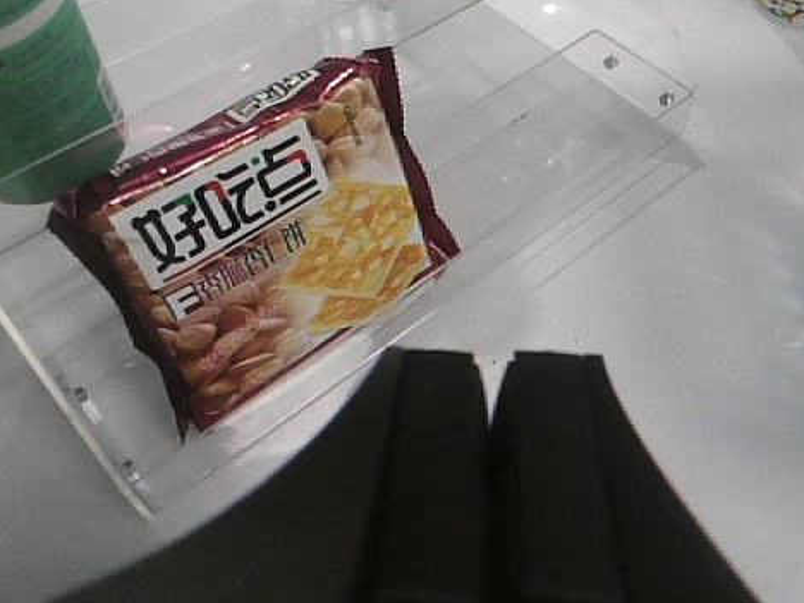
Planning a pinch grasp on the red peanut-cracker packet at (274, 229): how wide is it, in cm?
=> 13.4 cm
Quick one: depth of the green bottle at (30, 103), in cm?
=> 29.7 cm
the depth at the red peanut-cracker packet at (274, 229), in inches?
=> 13.2 in
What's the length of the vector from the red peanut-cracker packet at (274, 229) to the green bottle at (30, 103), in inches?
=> 3.7 in
